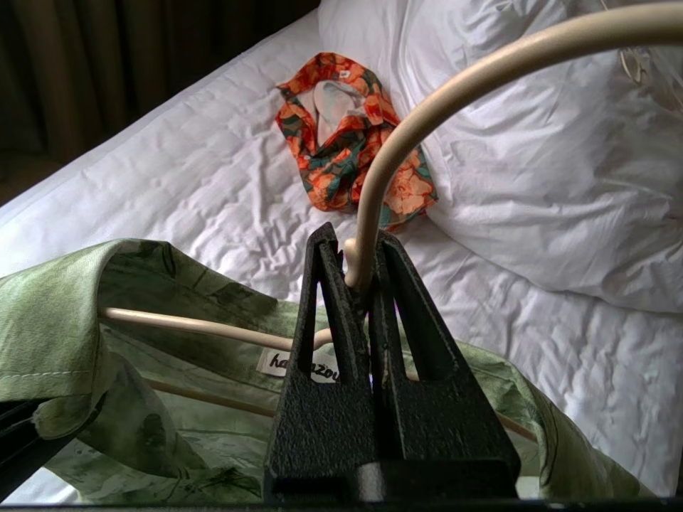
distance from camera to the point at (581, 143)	0.775 metres.
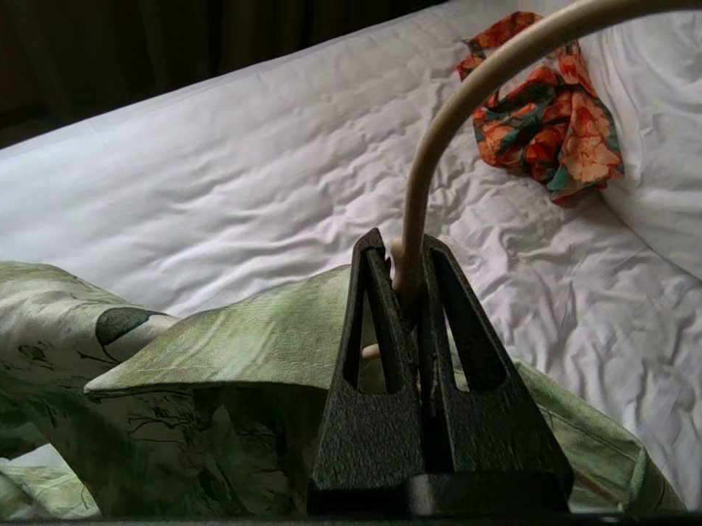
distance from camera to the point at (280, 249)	0.658 metres.
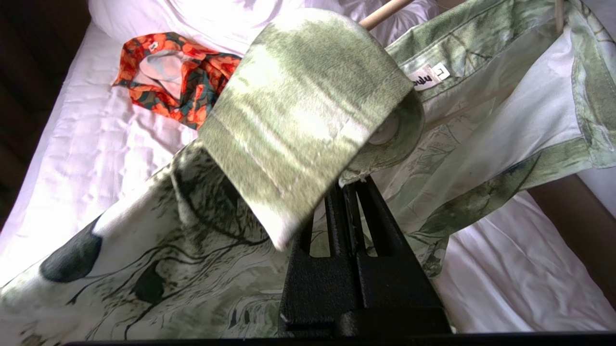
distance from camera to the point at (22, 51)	1.418 metres.
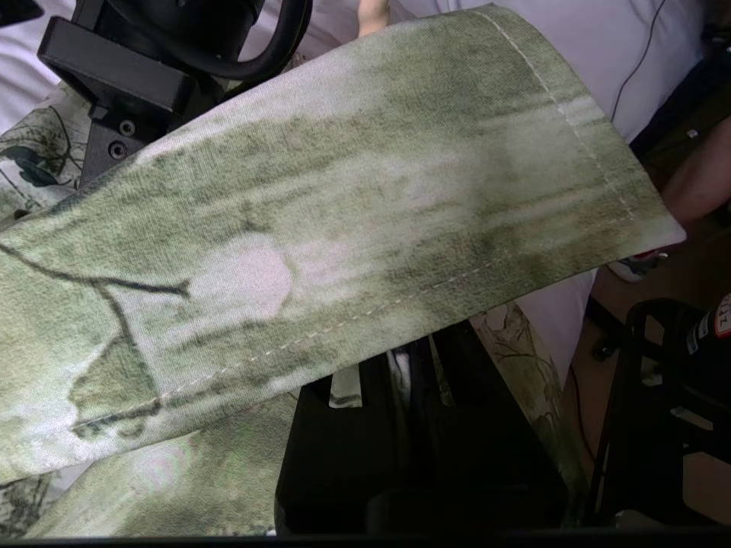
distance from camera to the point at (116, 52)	0.150 metres.
